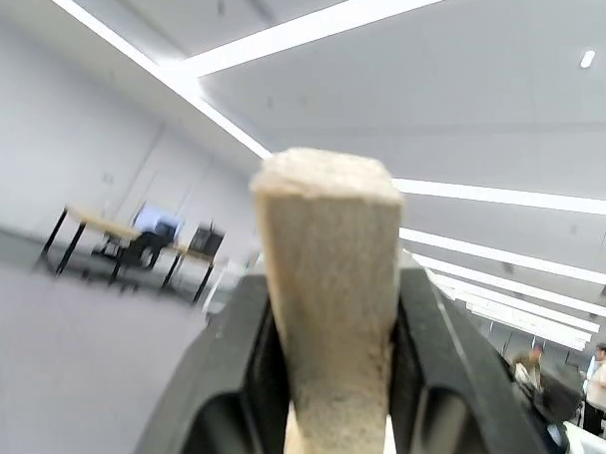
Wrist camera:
| line length the leg at column 327, row 219 to pixel column 335, row 417 (inches) | 2 |
| camera-to-leg at column 327, row 219 distance (inches) | 2 |
| range to pixel column 375, row 451 (inches) | 3 |
| point-to-point distance pixel column 375, row 451–pixel column 252, row 293 (inches) | 2 |
| distance from camera to pixel column 345, row 294 (inches) | 2 |
| pixel column 335, row 417 depth (inches) | 3 |
